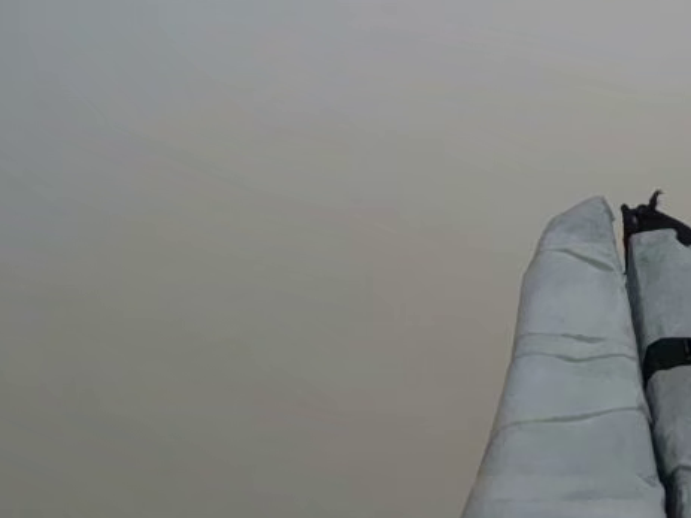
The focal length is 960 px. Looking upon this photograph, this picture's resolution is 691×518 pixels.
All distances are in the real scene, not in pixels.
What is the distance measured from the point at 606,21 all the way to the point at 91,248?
0.760 ft

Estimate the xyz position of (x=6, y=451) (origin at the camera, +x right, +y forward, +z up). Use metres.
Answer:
(-0.101, 0.322, -0.060)

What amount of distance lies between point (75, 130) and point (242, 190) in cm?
8.6

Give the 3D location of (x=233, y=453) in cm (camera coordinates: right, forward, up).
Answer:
(-3.2, 30.4, -5.9)

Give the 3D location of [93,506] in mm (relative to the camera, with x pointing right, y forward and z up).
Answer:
(-72, 303, -74)

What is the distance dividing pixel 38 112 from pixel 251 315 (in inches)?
6.19

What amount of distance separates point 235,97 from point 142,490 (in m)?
0.18

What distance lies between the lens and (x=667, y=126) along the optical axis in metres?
0.36

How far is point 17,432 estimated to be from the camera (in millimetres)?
327

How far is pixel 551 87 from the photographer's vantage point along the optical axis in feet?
1.28

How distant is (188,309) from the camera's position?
347mm

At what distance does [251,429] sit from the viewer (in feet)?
1.01

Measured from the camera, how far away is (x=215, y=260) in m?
0.36

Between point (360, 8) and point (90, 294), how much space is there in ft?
0.60

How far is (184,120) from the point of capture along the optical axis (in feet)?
1.37

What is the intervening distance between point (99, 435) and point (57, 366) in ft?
0.11

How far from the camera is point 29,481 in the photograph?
1.029 ft

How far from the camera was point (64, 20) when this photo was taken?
48.1 centimetres
